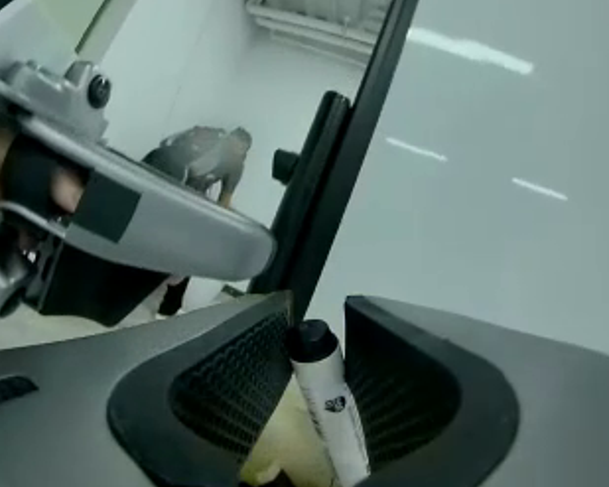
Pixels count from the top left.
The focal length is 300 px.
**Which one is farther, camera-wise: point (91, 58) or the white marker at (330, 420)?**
point (91, 58)

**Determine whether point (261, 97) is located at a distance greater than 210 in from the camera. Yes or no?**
no

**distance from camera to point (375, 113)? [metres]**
~0.178 m

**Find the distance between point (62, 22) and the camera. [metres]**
~0.954 m

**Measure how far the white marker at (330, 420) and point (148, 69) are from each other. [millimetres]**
~1936 mm

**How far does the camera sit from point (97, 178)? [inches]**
~3.2 in

